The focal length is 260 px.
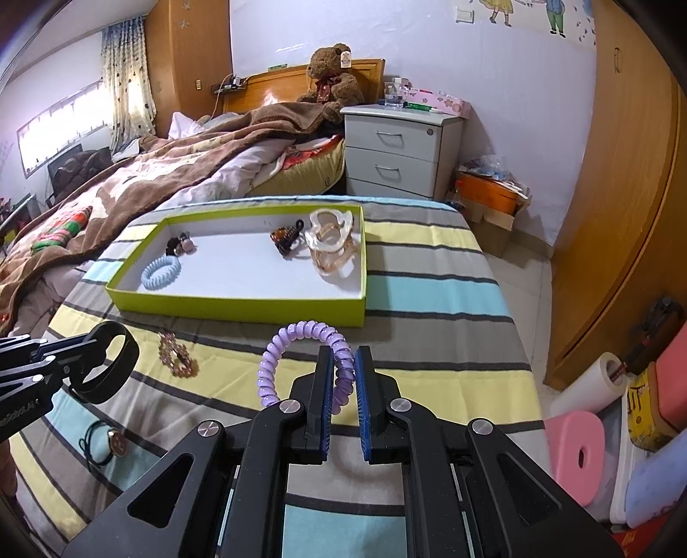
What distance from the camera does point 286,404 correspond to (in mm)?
75

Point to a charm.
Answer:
(107, 442)

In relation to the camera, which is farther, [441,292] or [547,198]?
[547,198]

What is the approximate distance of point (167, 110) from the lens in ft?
4.95

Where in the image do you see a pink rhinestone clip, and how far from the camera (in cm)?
(175, 355), 18.7 cm

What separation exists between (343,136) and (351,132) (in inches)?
4.51

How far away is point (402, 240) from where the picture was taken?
29.9cm

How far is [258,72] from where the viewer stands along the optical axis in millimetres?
1416

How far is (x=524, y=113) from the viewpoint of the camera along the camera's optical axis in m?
0.78

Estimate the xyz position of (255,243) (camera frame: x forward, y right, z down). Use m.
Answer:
(0.299, -0.101, -0.054)

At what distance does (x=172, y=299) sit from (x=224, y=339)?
0.06m

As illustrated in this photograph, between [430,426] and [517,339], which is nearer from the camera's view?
[430,426]

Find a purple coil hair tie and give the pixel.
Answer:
(296,340)

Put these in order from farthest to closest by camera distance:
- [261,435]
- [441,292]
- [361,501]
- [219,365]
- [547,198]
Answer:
[547,198], [441,292], [219,365], [361,501], [261,435]

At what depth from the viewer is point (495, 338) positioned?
19.5cm

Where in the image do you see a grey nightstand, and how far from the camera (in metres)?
[398, 153], 0.864 metres

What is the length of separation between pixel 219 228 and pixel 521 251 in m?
1.34

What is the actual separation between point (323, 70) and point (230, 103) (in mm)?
1234

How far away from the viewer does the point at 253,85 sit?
1437 millimetres

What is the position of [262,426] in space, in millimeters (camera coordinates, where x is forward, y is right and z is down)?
(64, -22, 38)

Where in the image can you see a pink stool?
(579, 454)

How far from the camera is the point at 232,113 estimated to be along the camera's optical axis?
1.56 metres
